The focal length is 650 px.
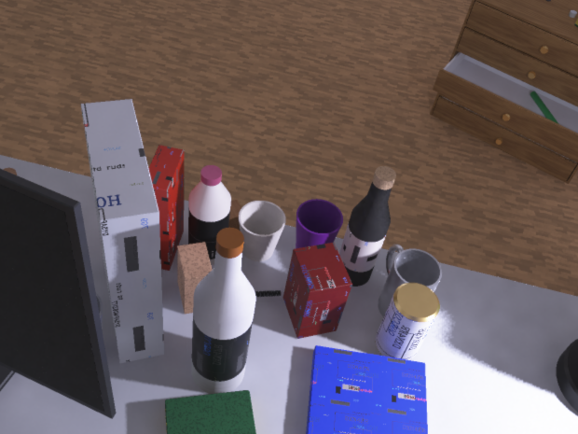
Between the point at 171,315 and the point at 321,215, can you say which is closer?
the point at 171,315

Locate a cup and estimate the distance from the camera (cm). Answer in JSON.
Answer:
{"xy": [262, 224], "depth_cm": 108.4}

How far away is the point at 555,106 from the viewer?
2.611 m

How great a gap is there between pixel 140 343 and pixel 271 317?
20.9 centimetres

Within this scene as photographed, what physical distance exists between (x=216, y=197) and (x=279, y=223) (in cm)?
14.2

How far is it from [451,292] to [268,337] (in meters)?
0.320

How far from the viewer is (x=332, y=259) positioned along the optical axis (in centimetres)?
93.4

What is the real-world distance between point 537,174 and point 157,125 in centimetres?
156.1

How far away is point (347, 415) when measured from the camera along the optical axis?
89.2 centimetres

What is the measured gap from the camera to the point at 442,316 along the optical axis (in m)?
1.046

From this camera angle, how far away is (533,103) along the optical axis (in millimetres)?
2609

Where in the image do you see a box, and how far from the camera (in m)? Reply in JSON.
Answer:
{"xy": [316, 289], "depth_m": 0.896}

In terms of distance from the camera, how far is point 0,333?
27.86 inches

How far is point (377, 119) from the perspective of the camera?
2.794 meters

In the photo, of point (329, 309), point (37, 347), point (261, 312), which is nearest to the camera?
point (37, 347)

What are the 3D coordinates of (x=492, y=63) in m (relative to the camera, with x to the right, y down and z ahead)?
(0.790, -0.596, 2.536)

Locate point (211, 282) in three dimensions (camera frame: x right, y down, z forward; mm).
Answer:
(-90, 76, 758)

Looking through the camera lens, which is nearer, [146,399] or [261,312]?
[146,399]

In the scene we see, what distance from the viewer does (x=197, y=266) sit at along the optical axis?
939mm
